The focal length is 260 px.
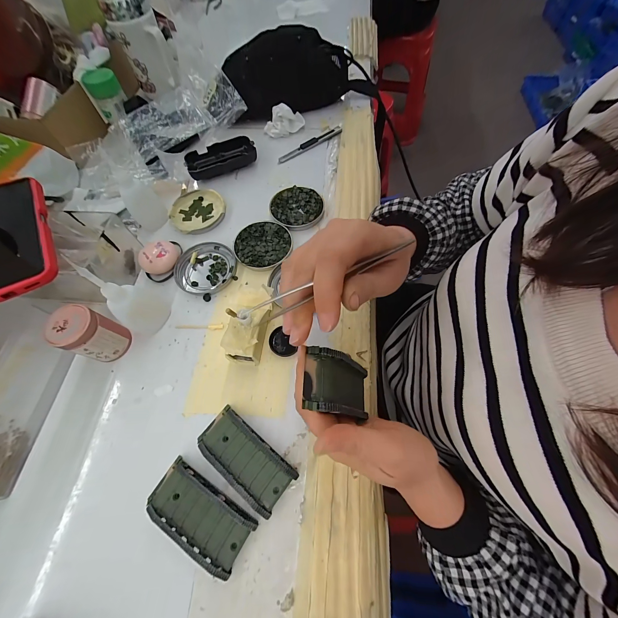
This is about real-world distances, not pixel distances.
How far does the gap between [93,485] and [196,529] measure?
117mm

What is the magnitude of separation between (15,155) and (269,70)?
40.1 centimetres

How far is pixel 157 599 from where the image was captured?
0.219 metres

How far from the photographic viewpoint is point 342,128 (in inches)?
18.23

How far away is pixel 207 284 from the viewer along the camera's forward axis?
1.116ft

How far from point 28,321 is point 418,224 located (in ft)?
1.539

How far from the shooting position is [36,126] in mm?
379

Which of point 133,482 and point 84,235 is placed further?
point 84,235

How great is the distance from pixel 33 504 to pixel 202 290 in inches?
10.21

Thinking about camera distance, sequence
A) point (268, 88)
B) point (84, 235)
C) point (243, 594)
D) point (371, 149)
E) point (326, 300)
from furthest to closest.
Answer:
point (268, 88), point (371, 149), point (84, 235), point (243, 594), point (326, 300)

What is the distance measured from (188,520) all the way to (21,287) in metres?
0.270

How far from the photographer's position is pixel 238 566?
0.223 metres

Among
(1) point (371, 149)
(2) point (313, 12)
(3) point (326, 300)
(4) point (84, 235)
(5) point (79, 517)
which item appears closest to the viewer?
(3) point (326, 300)

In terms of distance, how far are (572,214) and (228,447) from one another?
0.322 metres

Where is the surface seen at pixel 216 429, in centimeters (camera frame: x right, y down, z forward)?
(-9.2, 12.0, 25.9)

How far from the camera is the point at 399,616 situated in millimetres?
318

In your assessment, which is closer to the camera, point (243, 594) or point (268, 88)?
point (243, 594)

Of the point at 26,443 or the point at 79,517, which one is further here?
the point at 26,443

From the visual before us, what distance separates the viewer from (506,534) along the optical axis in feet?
0.655

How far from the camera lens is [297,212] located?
38.7 cm

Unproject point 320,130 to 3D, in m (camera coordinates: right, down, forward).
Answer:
(0.022, -0.328, 0.481)

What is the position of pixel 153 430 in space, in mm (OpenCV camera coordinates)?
(-163, 126, 273)

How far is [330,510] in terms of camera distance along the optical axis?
0.760 ft
